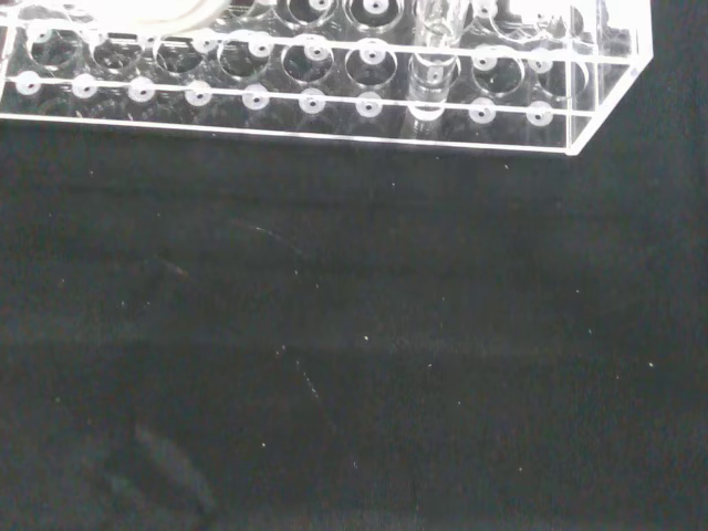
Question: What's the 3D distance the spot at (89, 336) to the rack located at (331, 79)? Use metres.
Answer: 0.137 m

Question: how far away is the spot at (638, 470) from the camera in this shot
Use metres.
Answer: 0.249 m

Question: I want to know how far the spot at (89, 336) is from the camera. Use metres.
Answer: 0.257 m

